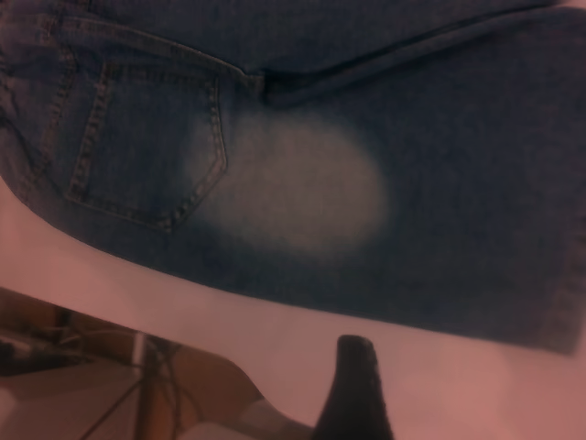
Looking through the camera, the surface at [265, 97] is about 38 centimeters away.
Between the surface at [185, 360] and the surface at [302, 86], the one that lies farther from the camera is the surface at [185, 360].
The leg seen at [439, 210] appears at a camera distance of 33 centimeters.
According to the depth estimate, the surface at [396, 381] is 33 centimeters from the camera.
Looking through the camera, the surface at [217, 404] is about 128 centimeters away.
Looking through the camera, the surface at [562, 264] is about 30 centimeters away.
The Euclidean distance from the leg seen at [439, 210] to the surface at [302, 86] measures 12 centimeters.
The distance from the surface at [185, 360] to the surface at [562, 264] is 113 centimeters.
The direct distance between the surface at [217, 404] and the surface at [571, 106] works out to 112 centimeters.
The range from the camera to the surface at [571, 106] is 31 centimeters.
